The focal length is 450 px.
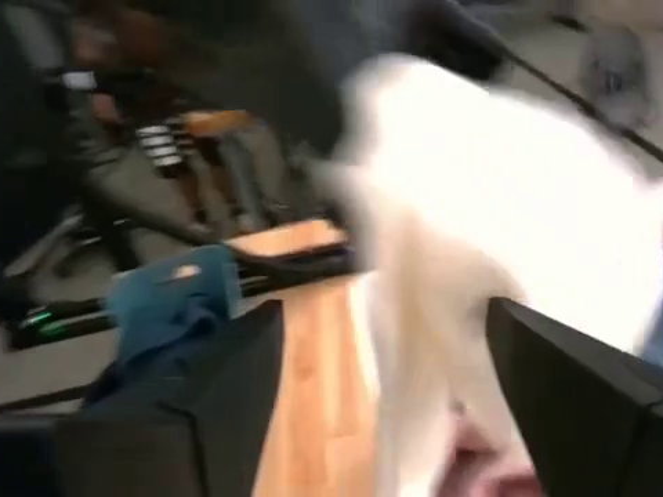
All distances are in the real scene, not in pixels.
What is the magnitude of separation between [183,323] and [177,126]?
1369 millimetres

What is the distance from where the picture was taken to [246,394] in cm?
7.8

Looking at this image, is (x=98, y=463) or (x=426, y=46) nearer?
(x=98, y=463)

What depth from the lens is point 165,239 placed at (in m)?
0.709

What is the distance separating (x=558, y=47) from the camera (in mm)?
3462

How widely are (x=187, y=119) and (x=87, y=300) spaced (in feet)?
3.328

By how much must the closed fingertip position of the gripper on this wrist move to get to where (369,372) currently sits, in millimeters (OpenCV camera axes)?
(33, 141, 469)

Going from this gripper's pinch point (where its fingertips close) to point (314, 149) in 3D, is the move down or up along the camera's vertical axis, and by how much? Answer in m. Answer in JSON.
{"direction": "up", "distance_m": 0.045}

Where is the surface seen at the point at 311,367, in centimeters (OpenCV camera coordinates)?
(-2.6, 16.0, 60.9)

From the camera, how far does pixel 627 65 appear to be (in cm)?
217.7

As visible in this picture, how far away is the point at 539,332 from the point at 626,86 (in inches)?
105.94

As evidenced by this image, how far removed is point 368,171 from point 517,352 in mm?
57

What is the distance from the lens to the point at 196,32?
0.144 metres

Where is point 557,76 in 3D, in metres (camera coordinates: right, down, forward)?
(1.576, -1.199, 3.035)

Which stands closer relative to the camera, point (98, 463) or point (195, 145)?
point (98, 463)

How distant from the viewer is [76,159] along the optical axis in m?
0.609

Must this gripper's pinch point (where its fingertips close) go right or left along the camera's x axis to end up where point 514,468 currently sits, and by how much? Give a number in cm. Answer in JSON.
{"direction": "right", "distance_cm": 11.0}

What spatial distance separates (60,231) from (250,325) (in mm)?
3458

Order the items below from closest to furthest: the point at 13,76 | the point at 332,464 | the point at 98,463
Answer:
the point at 98,463
the point at 332,464
the point at 13,76

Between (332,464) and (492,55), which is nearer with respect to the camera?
(492,55)

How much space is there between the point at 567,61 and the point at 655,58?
0.580 metres

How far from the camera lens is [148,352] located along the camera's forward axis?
52.7cm

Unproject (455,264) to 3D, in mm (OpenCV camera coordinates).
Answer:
(32, 4, 115)

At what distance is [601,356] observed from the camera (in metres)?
0.073

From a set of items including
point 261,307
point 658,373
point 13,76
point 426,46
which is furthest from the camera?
point 13,76

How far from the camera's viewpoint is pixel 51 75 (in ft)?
7.015

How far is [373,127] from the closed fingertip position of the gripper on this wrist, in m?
0.051
